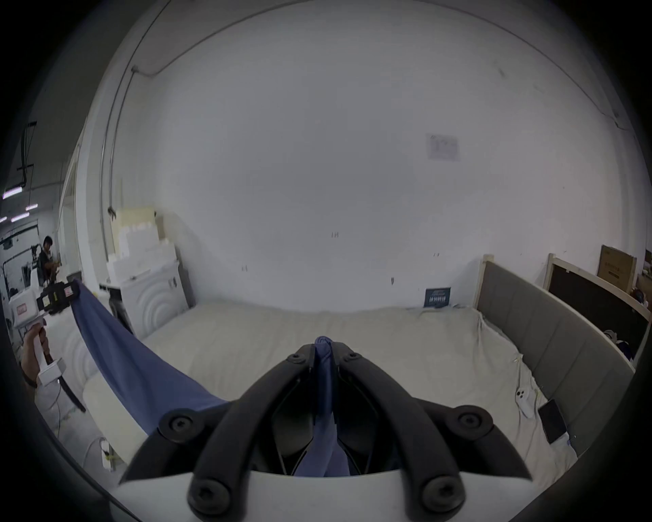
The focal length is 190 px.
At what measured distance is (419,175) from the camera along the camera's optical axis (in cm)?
95.3

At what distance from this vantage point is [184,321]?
3.343 ft

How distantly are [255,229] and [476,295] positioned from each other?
4.896ft

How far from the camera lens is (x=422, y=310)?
105.6 cm

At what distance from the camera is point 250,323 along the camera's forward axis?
105.8 cm

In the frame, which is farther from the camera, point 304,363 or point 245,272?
point 245,272

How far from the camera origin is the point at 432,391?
514 millimetres

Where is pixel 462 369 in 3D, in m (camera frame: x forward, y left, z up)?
(0.559, -0.534, -0.426)

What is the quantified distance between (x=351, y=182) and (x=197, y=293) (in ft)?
4.967

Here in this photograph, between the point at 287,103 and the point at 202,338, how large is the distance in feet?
4.882

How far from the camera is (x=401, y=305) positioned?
45.61 inches

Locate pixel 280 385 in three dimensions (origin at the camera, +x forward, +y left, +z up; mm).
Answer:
(64, 18, -48)

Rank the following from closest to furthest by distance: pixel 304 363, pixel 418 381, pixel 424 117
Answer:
pixel 304 363, pixel 418 381, pixel 424 117

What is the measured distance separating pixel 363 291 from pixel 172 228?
5.359 feet

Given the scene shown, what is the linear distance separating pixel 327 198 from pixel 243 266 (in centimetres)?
73.4

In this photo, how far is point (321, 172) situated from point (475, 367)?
1.227m

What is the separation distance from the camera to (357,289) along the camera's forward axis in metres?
1.177

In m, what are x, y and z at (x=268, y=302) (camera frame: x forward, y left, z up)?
(1.307, 0.411, -0.290)

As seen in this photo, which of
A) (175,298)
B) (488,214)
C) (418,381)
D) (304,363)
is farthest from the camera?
(175,298)

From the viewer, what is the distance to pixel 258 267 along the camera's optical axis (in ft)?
4.115

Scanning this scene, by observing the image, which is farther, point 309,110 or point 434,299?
point 434,299

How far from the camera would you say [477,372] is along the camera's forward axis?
51.4 cm

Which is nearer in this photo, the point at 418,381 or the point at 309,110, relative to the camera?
the point at 418,381
